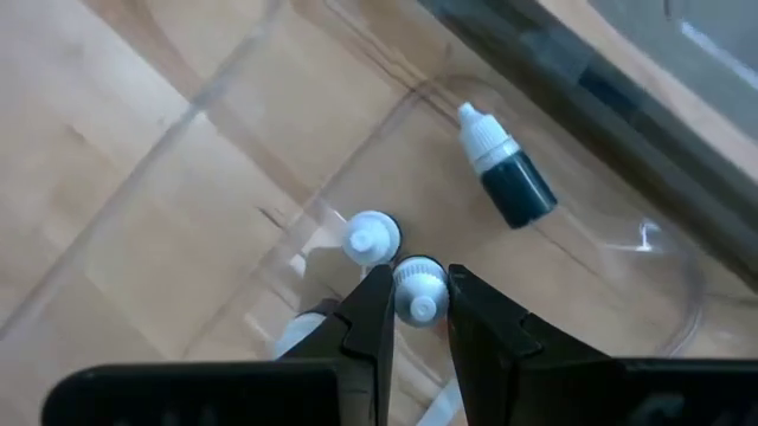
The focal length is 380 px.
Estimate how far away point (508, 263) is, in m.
0.153
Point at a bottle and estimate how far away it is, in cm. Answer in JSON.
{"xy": [516, 188], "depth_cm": 13.4}
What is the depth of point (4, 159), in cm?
17.2
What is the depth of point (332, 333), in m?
0.066
